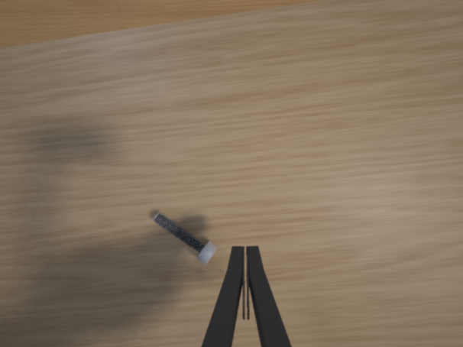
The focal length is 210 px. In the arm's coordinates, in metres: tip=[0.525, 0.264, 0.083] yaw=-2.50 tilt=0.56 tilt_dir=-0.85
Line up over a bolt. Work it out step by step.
Bolt: at (187, 238)
Going straight down, the gripper lands at: (248, 229)
Error right in the picture ≈ -0.051 m
Error up in the picture ≈ -0.005 m
Picture right, in the arm's axes = (cos(yaw), sin(yaw)) = (cos(-2.50), sin(-2.50)) = (-0.801, -0.598)
Picture up, in the arm's axes = (-sin(yaw), cos(yaw)) = (0.598, -0.801)
Move = error right × picture right + error up × picture up = -0.051 × (-0.801, -0.598) + (-0.005) × (0.598, -0.801) = (0.038, 0.035) m
Goal = tip + move = (0.525, 0.264) + (0.038, 0.035) = (0.563, 0.299) m
Distance to move = √(0.038² + 0.035²) = 0.052 m
Lined up to begin with (within 0.02 m)? 0.052 ≥ 0.02, so no
